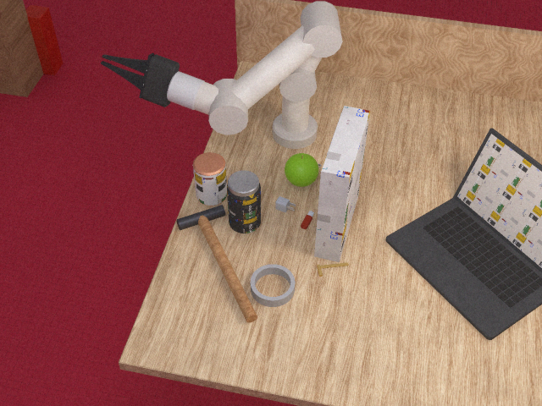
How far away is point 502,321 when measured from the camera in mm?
1468

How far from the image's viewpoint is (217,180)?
1631 millimetres

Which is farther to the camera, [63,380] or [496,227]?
[63,380]

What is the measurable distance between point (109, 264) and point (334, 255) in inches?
41.77

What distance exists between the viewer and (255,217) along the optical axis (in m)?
1.60

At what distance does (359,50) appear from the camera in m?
1.95

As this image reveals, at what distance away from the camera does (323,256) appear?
5.194 ft

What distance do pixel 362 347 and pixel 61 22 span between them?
2464mm

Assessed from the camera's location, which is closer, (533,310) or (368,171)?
(533,310)

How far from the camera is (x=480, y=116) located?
1.91m

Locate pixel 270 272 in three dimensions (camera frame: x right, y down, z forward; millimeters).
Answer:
(-1, 151, 1556)

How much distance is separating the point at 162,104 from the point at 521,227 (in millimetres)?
844

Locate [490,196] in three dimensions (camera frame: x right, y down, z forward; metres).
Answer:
(0.492, -0.014, 1.615)

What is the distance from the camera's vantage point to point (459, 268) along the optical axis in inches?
61.33

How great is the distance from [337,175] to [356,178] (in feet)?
0.51

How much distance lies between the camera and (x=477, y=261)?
1569 mm

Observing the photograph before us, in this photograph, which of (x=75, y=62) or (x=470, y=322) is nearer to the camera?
(x=470, y=322)

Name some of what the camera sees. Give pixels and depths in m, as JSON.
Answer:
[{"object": "hammer", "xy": [220, 255], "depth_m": 1.561}, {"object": "can", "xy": [210, 178], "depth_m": 1.619}]
